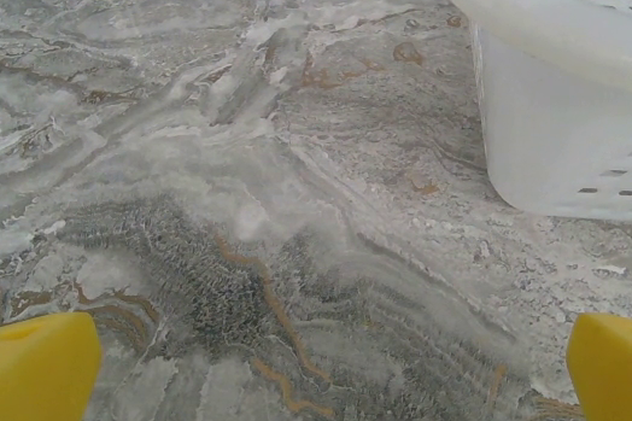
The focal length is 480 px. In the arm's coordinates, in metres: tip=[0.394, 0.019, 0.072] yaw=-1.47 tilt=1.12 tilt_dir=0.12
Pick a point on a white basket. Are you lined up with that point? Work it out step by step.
White basket: at (590, 35)
Where the gripper would land, going straight down: (337, 403)
Error right in the image ≈ 0.039 m
Error up in the image ≈ 0.027 m
Image right, in the arm's axes = (cos(yaw), sin(yaw)) = (cos(-1.47), sin(-1.47)) = (0.101, -0.995)
Image up, in the arm's axes = (-sin(yaw), cos(yaw)) = (0.995, 0.101)
Move = error right × image right + error up × image up = 0.039 × (0.101, -0.995) + 0.027 × (0.995, 0.101) = (0.031, -0.036) m
Target = tip + move = (0.394, 0.019) + (0.031, -0.036) = (0.425, -0.017) m
Distance to move = √(0.031² + (-0.036)²) = 0.048 m
Lined up (within 0.02 m)? 0.048 ≥ 0.02, so no
